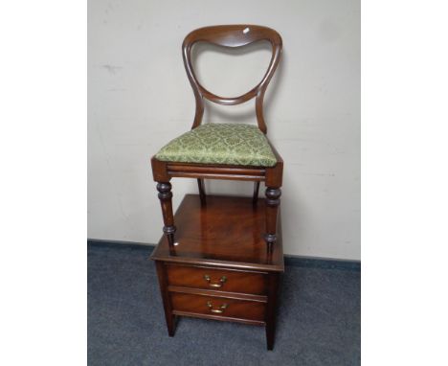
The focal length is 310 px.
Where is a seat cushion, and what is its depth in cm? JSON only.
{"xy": [220, 146], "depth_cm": 112.5}
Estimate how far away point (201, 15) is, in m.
1.385
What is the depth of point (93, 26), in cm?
146.7
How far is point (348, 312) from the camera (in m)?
1.581
